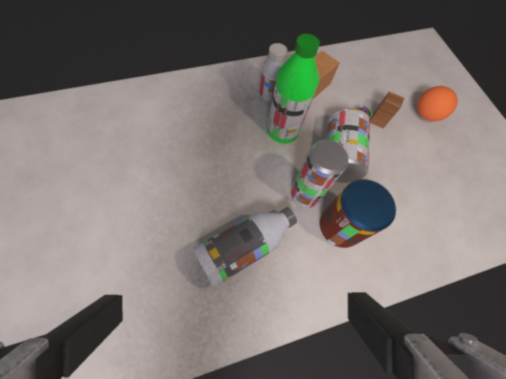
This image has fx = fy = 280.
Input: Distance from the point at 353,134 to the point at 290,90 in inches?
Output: 5.2
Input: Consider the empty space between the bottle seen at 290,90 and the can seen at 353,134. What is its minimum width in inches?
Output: 1.7
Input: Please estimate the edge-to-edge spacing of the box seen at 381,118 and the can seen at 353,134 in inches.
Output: 1.7
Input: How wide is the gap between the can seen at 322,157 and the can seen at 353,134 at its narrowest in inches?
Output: 0.6
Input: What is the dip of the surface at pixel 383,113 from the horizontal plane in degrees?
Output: 90
